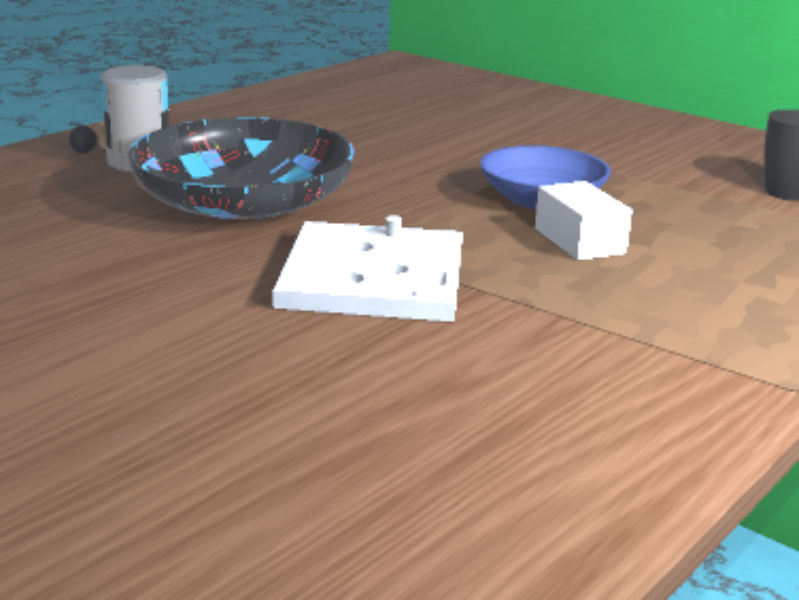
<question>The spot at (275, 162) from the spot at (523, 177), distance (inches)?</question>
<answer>11.2 in</answer>
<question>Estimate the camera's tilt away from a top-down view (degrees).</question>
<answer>64°</answer>
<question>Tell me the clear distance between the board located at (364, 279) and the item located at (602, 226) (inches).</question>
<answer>3.7 in</answer>
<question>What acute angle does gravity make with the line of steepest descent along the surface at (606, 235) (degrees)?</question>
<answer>0°</answer>
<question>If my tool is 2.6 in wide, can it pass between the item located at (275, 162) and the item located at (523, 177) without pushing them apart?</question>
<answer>yes</answer>
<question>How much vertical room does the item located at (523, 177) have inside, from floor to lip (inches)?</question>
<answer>1.4 in</answer>
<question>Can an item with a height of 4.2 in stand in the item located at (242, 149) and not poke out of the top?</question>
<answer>no</answer>
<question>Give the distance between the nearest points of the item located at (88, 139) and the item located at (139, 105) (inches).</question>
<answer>1.1 in</answer>
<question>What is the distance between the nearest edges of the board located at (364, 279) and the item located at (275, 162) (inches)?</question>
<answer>0.8 in</answer>
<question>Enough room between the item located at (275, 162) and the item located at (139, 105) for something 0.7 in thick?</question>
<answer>yes</answer>
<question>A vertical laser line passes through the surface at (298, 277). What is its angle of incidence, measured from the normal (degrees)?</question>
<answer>0°</answer>
